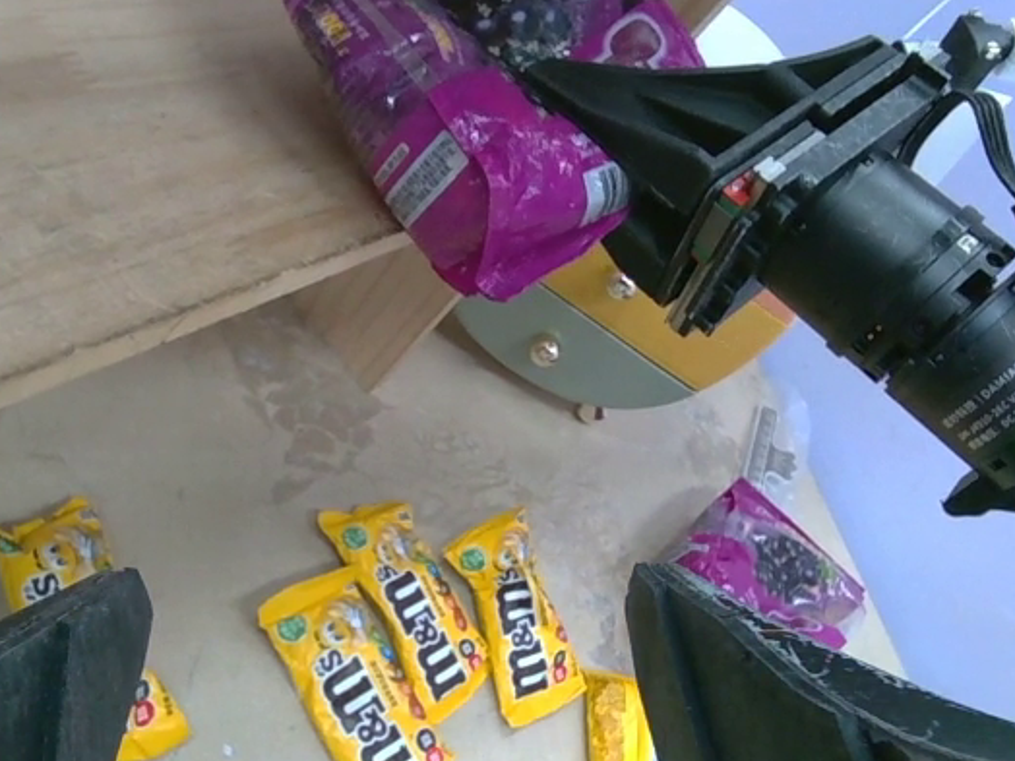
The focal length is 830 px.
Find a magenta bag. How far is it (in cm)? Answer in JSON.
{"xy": [748, 552], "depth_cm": 57.6}
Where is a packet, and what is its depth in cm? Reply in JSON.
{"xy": [320, 622], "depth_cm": 43.6}
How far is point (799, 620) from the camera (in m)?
0.573
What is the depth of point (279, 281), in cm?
27.2
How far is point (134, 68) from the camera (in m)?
0.278
